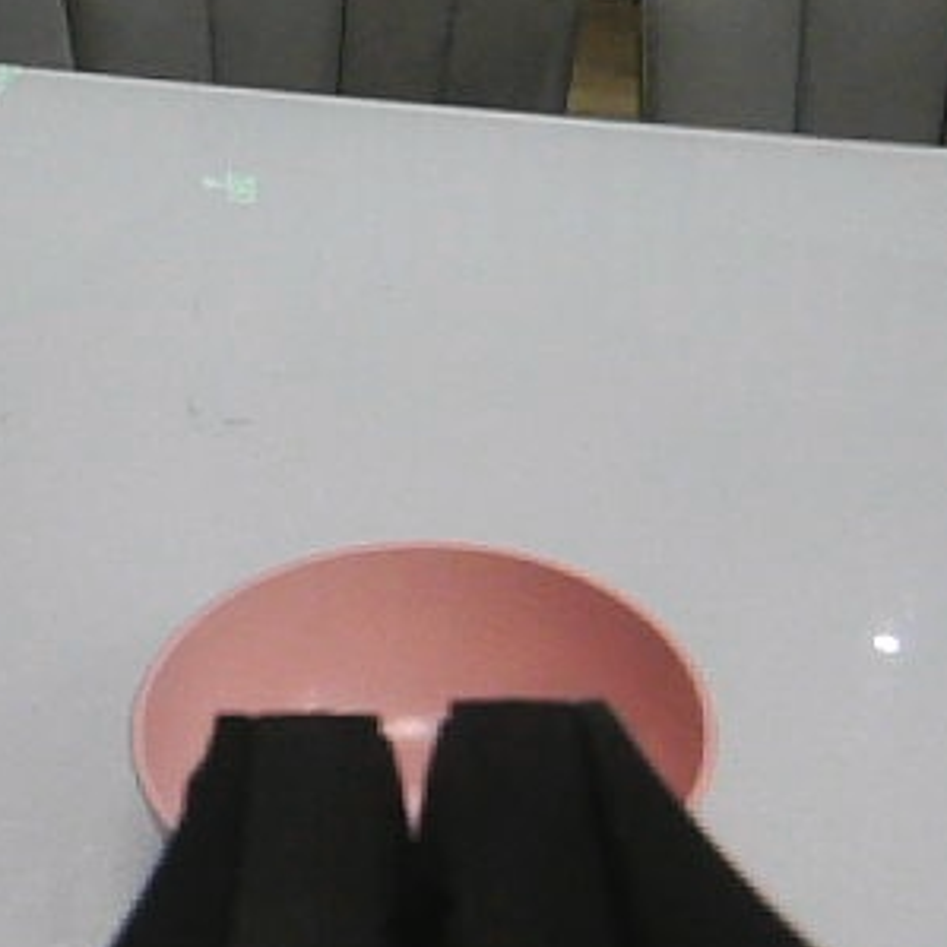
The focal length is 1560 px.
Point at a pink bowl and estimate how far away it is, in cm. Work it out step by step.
Position in the image: (391, 628)
Opposite edges: (141, 692), (691, 666)
Size in pixels = √((691 - 141)² + (692 - 666)²) = 551 px
Real size ≈ 13.8 cm
Depth = focal length · real size / size in pixels = 1560 · 13.8 / 551 = 39.1 cm
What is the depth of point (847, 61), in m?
1.265
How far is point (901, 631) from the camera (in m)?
0.484
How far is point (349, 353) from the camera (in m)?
0.656
